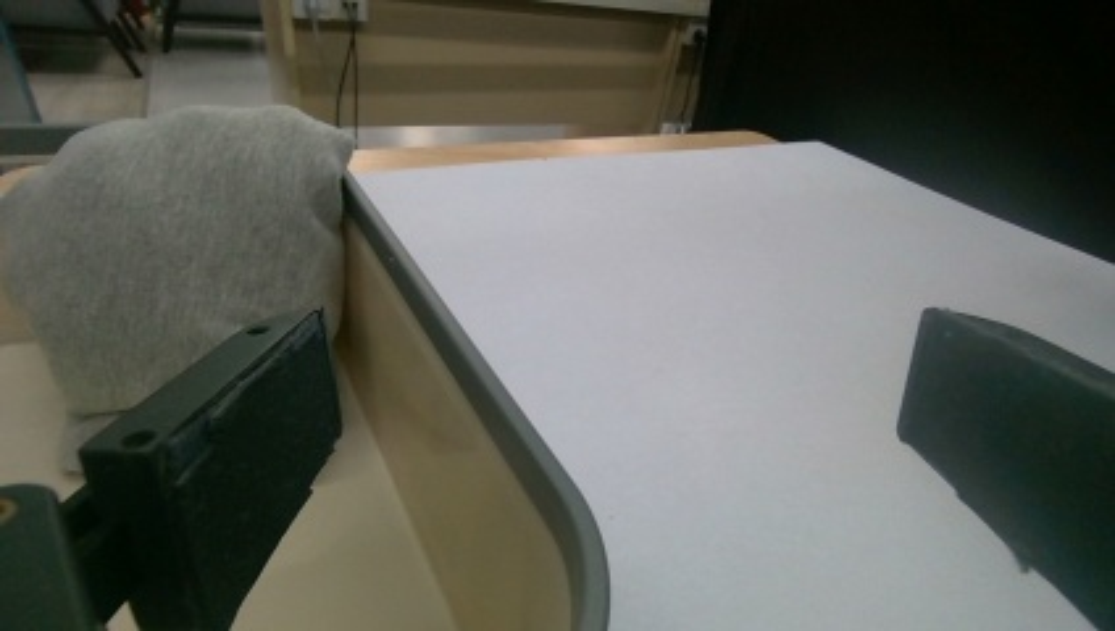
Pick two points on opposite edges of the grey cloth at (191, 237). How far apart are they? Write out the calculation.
Physical size ~ 12.7 cm
Endpoints: (18, 303), (340, 181)
Apparent size = sqrt((340 - 18)**2 + (303 - 181)**2) = 344 px
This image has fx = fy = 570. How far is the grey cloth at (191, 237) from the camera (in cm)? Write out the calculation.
Depth = focal length * physical size / apparent size = 570 * 12.7 / 344 = 21.0 cm
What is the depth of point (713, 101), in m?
1.615
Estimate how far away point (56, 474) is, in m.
0.206
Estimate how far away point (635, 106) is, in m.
1.984
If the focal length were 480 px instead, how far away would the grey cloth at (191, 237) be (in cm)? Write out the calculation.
Depth = focal length * physical size / apparent size = 480 * 12.7 / 344 = 17.7 cm
